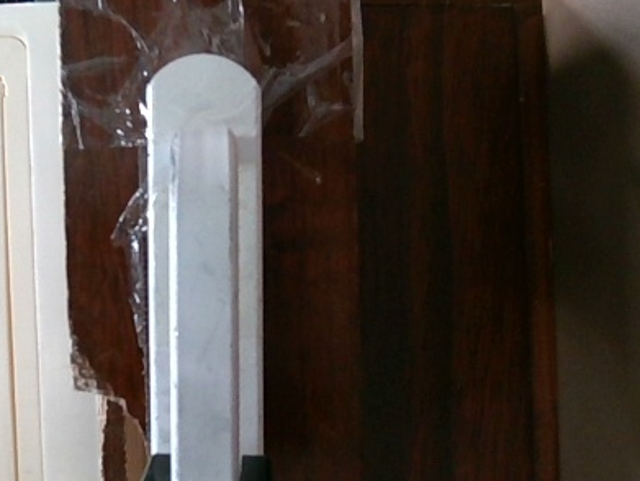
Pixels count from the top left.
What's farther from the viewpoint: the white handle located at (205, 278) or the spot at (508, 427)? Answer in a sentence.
In this photo, of the white handle located at (205, 278) and the spot at (508, 427), the more distant one is the spot at (508, 427).

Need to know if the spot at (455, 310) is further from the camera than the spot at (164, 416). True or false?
True

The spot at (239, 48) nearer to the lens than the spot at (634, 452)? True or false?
True

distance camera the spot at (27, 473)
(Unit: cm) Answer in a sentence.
The estimated depth of the spot at (27, 473) from the camera is 28.0 centimeters.

